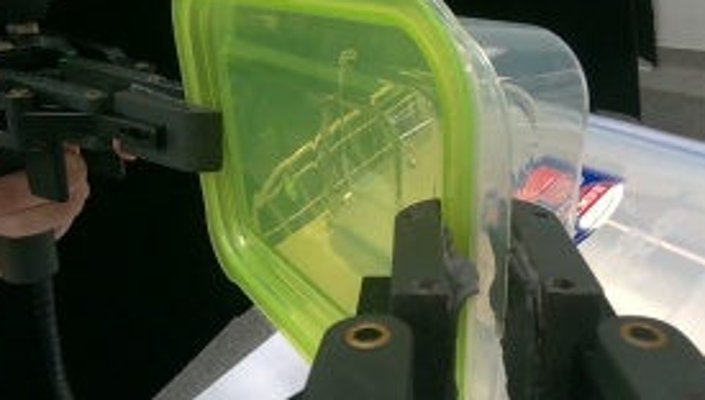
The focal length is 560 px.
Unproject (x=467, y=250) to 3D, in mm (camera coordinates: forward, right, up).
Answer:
(91, 19, -8)

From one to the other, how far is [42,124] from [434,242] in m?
0.169

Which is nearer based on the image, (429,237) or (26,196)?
(429,237)

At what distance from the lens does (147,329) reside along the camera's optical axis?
1281 mm

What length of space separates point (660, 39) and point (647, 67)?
11.0 centimetres

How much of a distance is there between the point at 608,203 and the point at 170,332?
4.135 feet

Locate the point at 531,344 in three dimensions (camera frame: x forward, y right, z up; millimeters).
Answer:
(73, 24, -20)

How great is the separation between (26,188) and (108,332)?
1087 millimetres

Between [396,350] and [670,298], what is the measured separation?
136mm

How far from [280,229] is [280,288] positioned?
0.92 inches

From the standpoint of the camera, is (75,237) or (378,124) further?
(75,237)

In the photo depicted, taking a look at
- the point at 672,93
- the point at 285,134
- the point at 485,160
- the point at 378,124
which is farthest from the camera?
the point at 672,93

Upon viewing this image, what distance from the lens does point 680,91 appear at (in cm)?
169.6

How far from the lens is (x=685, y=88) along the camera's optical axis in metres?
1.697

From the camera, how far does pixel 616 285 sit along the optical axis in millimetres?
174

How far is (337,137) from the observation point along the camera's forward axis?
0.562ft

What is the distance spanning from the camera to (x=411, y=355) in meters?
0.065

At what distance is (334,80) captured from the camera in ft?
0.539

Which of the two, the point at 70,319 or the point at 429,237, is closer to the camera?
the point at 429,237

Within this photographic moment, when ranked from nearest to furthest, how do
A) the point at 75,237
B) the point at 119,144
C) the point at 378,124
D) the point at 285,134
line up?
the point at 378,124 → the point at 285,134 → the point at 119,144 → the point at 75,237

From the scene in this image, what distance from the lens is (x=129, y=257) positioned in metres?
1.196

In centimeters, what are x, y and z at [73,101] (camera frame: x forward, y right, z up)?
(20.9, -9.6, 3.4)

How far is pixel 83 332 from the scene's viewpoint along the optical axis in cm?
119.6
